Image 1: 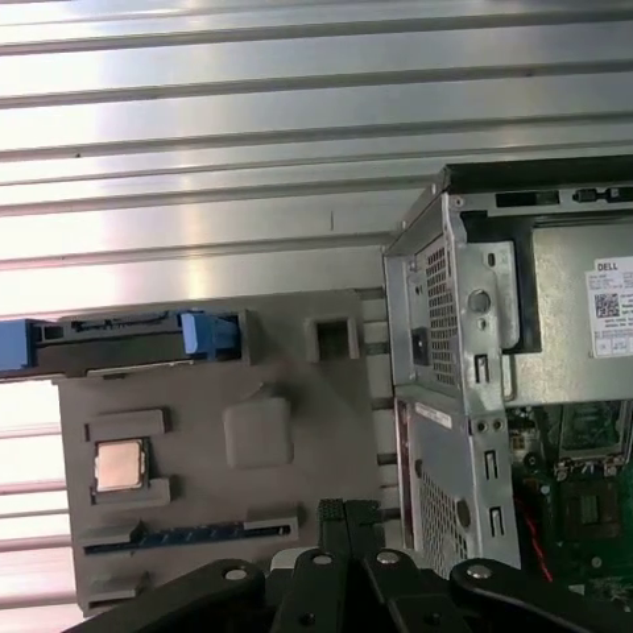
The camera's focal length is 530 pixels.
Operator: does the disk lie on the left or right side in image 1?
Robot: left
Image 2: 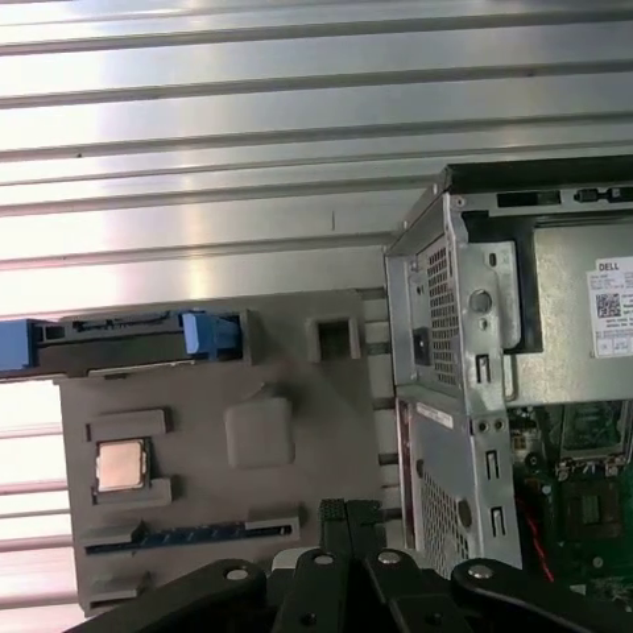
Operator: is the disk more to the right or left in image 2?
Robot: left
